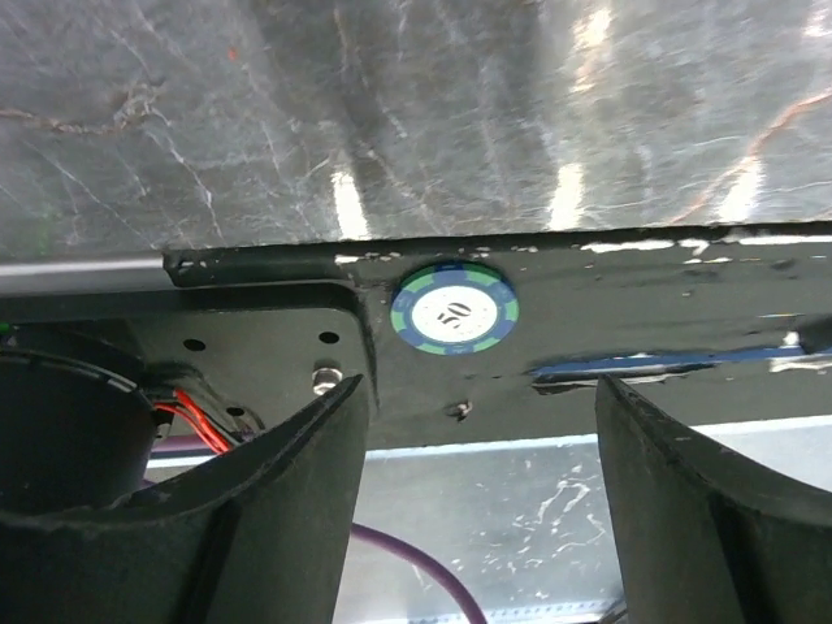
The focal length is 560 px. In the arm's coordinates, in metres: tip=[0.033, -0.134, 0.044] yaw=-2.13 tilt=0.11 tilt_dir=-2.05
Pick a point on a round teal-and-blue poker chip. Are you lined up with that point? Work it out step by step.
Round teal-and-blue poker chip: at (454, 304)
Where the gripper would land: (470, 292)
Offset right in the picture ≈ -0.005 m
Offset up in the picture ≈ -0.005 m
Picture right, in the arm's axes = (cos(yaw), sin(yaw)) = (cos(-2.13), sin(-2.13)) = (-0.531, -0.848)
Picture up, in the arm's axes = (-sin(yaw), cos(yaw)) = (0.848, -0.531)
Move = offset right × picture right + offset up × picture up = -0.005 × (-0.531, -0.848) + (-0.005) × (0.848, -0.531) = (-0.002, 0.007) m
Goal = tip + move = (0.033, -0.134) + (-0.002, 0.007) = (0.031, -0.127) m
Length of the move = √((-0.002)² + 0.007²) = 0.007 m
Lined up (within 0.02 m)? 0.007 < 0.02, so yes
